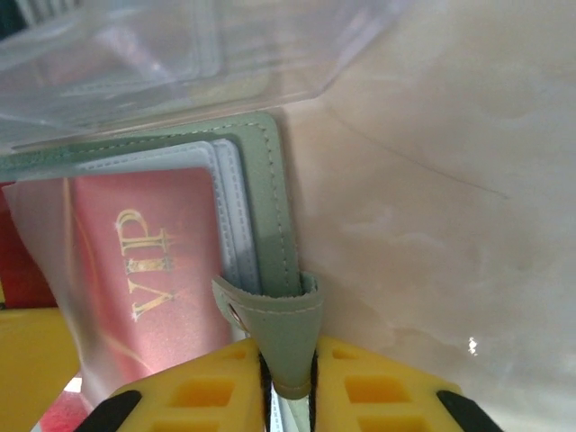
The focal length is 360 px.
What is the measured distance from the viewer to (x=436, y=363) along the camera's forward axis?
0.298 ft

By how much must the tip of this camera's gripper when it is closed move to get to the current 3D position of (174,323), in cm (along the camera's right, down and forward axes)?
(-3.1, -0.7, 0.2)

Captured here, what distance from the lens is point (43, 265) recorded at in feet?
0.33

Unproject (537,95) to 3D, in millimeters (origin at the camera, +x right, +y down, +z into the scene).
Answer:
(52, -26, 72)

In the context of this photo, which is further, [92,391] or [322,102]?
[92,391]

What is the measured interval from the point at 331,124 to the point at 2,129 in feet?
0.29

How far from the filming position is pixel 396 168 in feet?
0.27

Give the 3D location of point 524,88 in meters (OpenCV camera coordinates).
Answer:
(0.049, -0.027, 0.073)

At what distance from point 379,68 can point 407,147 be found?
0.060 feet

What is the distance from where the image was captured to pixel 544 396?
3.41 inches

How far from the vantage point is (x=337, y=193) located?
8.6 centimetres

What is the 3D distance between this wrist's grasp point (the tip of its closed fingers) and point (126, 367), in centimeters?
4.8

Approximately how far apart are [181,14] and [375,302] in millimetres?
84

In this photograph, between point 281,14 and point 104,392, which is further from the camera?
point 104,392

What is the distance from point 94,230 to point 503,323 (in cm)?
10.6

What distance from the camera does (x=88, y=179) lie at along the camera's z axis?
0.302 feet

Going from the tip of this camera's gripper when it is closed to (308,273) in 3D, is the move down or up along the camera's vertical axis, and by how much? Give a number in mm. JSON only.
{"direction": "up", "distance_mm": 21}

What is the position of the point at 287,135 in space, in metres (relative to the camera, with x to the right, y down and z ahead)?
(0.000, -0.020, 0.086)

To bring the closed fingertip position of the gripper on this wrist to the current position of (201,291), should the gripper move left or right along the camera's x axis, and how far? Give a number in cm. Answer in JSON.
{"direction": "left", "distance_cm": 2.3}

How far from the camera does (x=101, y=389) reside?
0.339 ft

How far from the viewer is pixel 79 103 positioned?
88 millimetres

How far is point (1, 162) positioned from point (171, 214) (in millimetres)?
56

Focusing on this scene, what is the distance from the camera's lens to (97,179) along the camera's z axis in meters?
0.09

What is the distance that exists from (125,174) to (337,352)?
68 millimetres
